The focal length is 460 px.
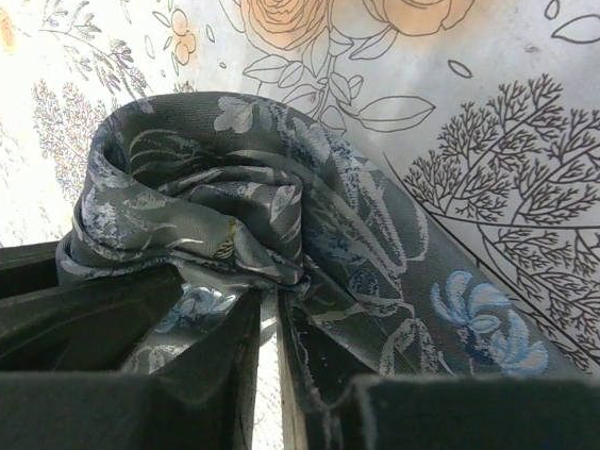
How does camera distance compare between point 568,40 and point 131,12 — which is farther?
point 131,12

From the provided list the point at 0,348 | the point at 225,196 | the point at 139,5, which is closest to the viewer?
the point at 0,348

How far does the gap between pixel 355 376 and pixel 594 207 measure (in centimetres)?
5.5

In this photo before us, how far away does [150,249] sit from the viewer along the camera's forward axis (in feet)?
0.359

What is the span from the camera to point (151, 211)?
10.5cm

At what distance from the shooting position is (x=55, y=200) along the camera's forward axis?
296 mm

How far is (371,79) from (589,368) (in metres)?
0.079

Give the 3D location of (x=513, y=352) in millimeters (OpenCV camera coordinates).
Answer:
(43, 26, 95)

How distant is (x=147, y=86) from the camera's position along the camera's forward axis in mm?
182

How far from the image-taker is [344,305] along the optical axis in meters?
0.125

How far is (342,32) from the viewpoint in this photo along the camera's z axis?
116 mm

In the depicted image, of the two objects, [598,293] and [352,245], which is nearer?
[598,293]

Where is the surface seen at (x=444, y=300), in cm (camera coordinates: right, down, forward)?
(3.2, 1.7, 10.4)

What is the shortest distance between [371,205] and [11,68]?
28.3cm

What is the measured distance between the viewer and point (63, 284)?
108mm

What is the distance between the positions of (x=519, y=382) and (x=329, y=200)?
3.59 inches

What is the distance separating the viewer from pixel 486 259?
10.6 cm

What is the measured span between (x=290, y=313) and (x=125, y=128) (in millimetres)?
61

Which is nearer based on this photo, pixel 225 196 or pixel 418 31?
pixel 418 31

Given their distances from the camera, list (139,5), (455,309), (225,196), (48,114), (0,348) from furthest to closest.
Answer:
(48,114) → (139,5) → (225,196) → (455,309) → (0,348)

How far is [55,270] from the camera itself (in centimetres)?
10.8

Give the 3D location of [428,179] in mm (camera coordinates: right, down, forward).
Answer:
(30, -11, 111)

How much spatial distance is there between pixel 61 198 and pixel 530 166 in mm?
280
